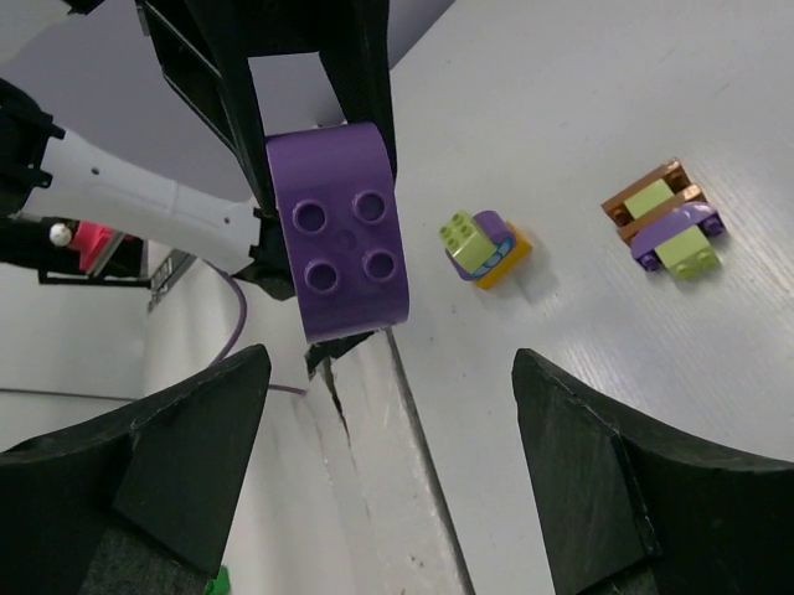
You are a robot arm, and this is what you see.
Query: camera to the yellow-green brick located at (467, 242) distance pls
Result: ~41.8 cm
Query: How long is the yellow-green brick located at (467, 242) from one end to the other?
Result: ~4.8 cm
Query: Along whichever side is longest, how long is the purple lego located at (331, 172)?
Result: ~5.7 cm
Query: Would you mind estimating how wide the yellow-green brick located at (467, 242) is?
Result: ~3.4 cm
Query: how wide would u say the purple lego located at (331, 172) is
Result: ~3.0 cm
